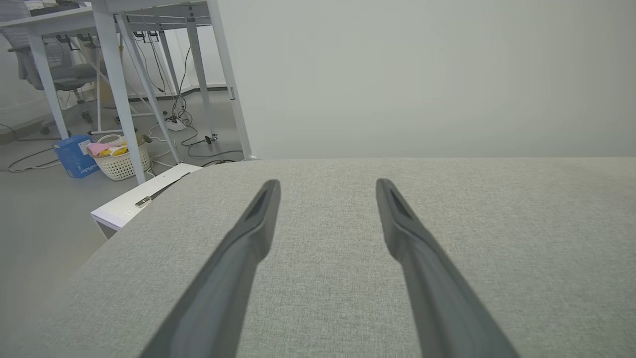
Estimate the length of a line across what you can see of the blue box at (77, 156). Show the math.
Physical size ≈ 22.4 cm
Endpoints: (70, 137), (85, 176)
Size in pixels = √((85 - 70)² + (176 - 137)²) = 42 px
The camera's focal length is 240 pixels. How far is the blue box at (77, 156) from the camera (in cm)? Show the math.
Distance from the camera = focal length × physical size / size in pixels = 240 × 22.4 / 42 = 128.0 cm
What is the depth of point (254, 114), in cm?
70.9
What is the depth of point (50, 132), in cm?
210.8
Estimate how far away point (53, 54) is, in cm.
179.4
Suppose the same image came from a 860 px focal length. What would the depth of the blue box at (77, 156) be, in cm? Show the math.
Distance from the camera = focal length × physical size / size in pixels = 860 × 22.4 / 42 = 458.7 cm
